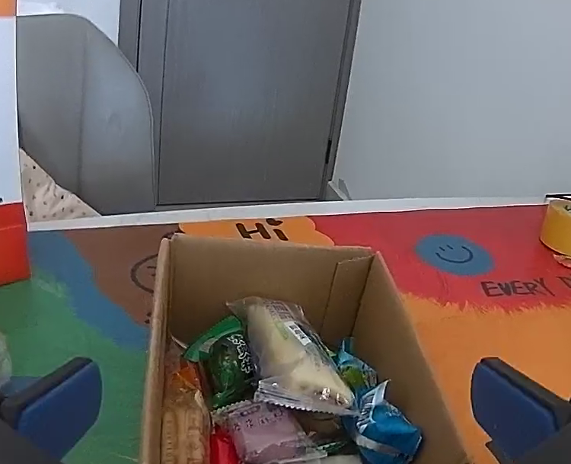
What distance separates the spot at pixel <356, 153> from the camera? ~211.4 cm
What's the depth of the spot at pixel <113, 439> in this frame? ~34.7 cm
Work out whether the spot at pixel <135, 401> or the spot at pixel <167, 196> is the more distant one. The spot at pixel <167, 196>
How much is the distance from the spot at pixel <135, 401> to the spot at pixel <440, 180>? ~138.4 cm
Distance of the spot at pixel <550, 20> relative to the spot at pixel <113, 439>? ~122.6 cm
